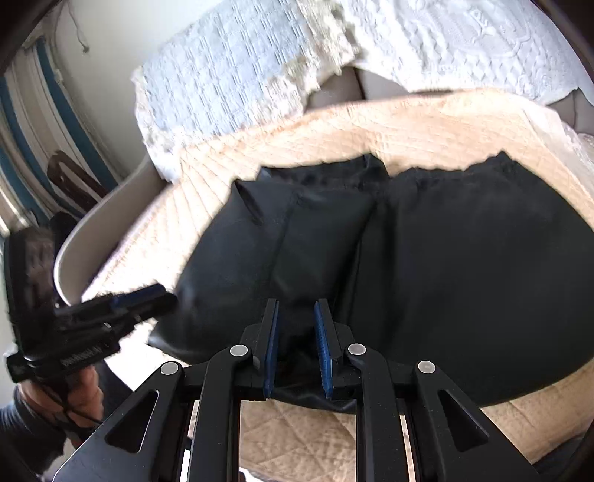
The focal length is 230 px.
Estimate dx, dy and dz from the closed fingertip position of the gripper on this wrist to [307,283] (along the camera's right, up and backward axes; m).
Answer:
(0.007, 0.012, -0.029)

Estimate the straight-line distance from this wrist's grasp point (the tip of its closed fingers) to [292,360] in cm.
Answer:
3.9

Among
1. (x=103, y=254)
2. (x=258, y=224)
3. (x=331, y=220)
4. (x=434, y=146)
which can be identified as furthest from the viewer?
(x=103, y=254)

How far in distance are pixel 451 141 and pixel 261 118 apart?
0.421 meters

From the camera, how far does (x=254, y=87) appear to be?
0.440 m

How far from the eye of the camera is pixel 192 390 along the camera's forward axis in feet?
0.207

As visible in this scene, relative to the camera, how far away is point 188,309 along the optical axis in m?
0.173

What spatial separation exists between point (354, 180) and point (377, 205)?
3.12 inches

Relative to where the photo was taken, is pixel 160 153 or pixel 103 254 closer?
pixel 103 254

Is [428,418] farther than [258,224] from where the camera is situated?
No

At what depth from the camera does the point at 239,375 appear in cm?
6.8

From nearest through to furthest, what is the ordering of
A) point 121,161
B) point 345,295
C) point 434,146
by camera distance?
point 345,295
point 434,146
point 121,161

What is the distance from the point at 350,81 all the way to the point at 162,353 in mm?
616

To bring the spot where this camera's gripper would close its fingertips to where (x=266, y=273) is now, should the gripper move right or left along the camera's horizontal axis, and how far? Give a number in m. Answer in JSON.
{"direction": "left", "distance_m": 0.024}

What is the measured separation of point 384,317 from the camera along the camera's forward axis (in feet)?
0.456

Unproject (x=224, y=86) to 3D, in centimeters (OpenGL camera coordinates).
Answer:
(-18.3, 41.2, -45.6)

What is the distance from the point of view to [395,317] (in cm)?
13.6

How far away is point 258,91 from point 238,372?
1.842ft

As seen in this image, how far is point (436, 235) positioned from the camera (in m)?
0.158

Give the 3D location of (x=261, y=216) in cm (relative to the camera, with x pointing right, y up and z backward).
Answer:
(-3.3, 3.0, -21.4)

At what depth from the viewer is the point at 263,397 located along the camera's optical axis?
6.5 centimetres

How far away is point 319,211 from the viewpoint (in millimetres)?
192

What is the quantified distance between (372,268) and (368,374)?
107 millimetres

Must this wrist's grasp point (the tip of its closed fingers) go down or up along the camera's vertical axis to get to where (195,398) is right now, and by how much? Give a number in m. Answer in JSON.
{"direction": "down", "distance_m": 0.019}

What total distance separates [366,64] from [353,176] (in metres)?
0.344

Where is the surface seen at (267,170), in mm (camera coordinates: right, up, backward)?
(-42, 116, -329)

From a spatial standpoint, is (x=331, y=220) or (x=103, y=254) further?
(x=103, y=254)
